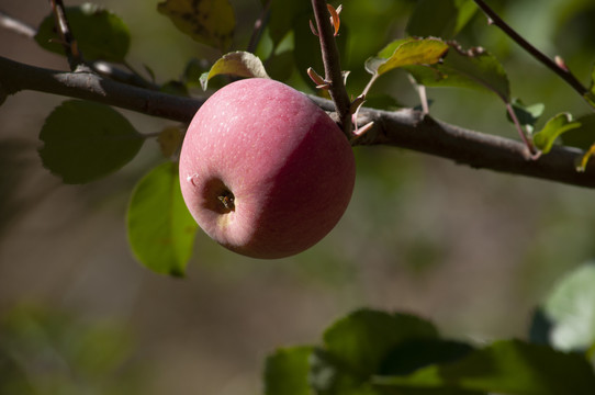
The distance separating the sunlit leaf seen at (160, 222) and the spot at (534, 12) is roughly 28.9 cm.
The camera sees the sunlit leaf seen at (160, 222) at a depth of 46.7 cm.
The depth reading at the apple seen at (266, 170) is 33.8 cm.
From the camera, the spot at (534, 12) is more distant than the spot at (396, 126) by 21.5 cm.
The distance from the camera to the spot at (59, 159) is 40.5 cm.
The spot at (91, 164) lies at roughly 41.3 cm from the camera.
